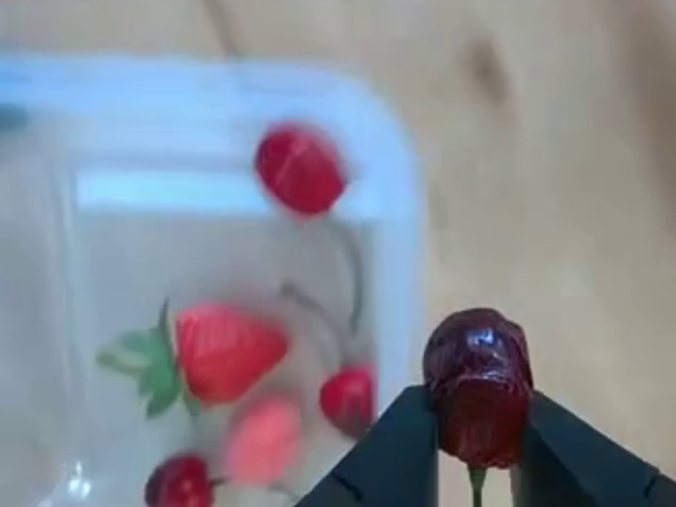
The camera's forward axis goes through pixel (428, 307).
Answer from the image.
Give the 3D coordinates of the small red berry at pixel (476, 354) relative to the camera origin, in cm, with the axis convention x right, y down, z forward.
0.8, 0.8, 10.1
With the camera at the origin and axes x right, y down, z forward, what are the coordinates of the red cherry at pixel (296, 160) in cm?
-3.6, -3.9, 18.9
